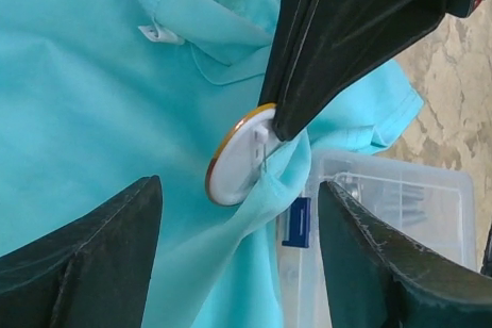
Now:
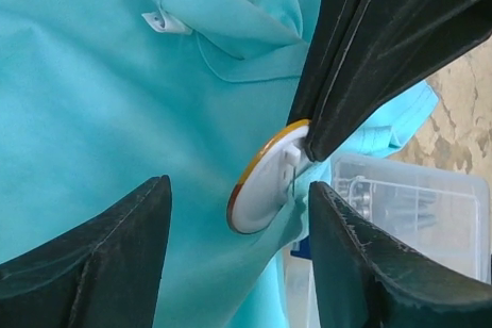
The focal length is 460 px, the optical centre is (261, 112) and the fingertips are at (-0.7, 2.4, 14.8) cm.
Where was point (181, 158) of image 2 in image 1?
[175, 151]
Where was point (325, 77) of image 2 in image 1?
[286, 65]
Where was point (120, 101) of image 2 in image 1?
[121, 104]
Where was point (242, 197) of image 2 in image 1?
[218, 172]
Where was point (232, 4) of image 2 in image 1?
[217, 15]
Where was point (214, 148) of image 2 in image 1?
[203, 142]
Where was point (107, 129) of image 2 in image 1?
[110, 129]
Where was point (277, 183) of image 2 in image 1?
[251, 160]
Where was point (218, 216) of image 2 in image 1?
[203, 196]
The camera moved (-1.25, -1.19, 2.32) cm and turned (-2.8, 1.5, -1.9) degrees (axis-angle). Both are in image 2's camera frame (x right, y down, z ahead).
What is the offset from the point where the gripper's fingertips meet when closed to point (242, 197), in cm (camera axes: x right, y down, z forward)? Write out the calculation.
Same point in image 1: (218, 172)
Lens distortion: small
Without the rotation = (218, 172) rotated by (2.8, -1.5, 1.9) degrees = (204, 148)
Disparity in y = 148 − 197 = -49 px
Pixels from centre = 148 − 112 = 36 px
Depth = (focal length × move down − pixels from centre × move ahead) / disparity = (460 × (-1.19) − 36 × 2.32) / (-49) = (-547.4 − 83.52) / (-49) = -630.92 / (-49) = 12.9 cm
Right of the camera = (x − centre x) × depth / focal length = (242 − 261) × 12.9 / 460 = -0.5 cm
Down from the camera = (y − centre y) × depth / focal length = (197 − 112) × 12.9 / 460 = 2.4 cm
From the fingertips = (right, down, depth) − fingertips = (-0.5, 2.4, 12.9) − (-0.7, 2.4, 14.8) = (0.2, 0.0, -1.9) cm
If I closed now, would that point be between the fingertips? maybe
